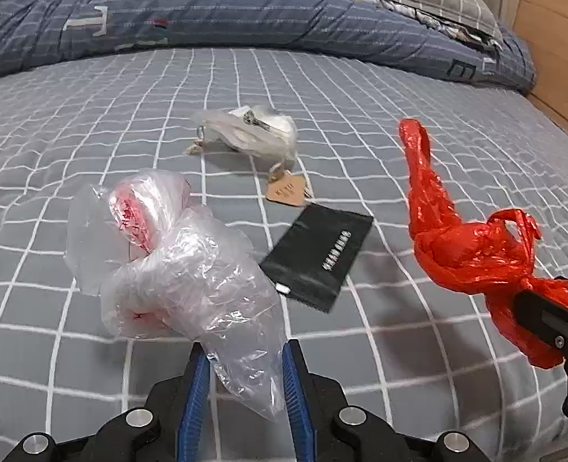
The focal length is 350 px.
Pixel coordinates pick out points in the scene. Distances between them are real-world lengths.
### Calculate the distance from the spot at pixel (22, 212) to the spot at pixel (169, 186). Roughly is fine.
0.24 meters.

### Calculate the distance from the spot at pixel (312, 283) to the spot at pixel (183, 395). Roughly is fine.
0.16 meters.

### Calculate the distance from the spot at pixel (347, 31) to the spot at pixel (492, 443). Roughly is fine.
0.94 meters.

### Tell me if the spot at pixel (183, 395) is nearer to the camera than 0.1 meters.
Yes.

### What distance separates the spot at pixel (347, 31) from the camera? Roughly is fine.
0.82 meters.

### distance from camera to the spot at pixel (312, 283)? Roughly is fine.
0.23 meters.

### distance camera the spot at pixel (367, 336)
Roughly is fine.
0.20 meters.

